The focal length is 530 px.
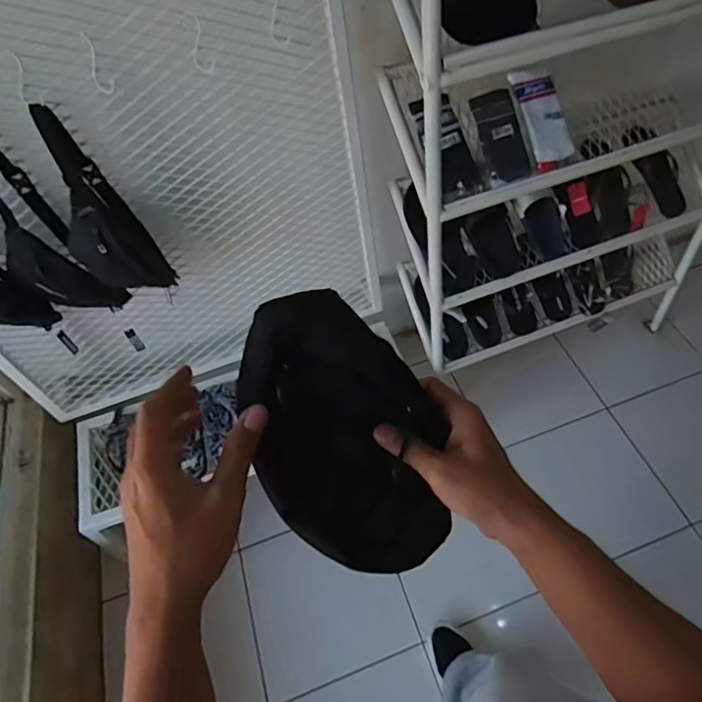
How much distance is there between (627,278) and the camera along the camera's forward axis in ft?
5.080

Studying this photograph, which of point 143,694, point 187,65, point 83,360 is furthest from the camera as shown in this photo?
point 83,360

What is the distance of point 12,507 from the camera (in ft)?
4.531

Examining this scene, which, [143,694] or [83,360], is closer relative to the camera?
[143,694]

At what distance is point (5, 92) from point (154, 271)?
42.3cm

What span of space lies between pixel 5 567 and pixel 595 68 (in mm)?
1686

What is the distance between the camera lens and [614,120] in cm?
109.0

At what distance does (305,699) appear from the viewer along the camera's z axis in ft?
4.367

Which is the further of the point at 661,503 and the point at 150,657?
the point at 661,503

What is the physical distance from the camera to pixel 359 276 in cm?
147.2

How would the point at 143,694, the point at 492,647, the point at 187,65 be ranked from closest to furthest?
the point at 143,694, the point at 187,65, the point at 492,647

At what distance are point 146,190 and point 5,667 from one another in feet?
3.354

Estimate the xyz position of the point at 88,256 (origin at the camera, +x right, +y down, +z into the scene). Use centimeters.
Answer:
(-52.7, -19.3, 111.9)

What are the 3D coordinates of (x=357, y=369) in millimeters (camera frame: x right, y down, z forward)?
(7, 13, 411)

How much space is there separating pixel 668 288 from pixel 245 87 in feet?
4.558

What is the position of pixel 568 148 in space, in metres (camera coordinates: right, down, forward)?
(0.457, -0.426, 1.068)

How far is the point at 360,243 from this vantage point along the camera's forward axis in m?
1.368

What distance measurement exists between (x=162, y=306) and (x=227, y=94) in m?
0.558

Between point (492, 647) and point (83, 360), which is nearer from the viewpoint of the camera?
point (492, 647)

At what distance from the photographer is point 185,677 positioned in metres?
0.333

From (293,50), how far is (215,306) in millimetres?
664

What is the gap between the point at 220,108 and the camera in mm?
1037

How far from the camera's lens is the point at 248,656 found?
1364 mm
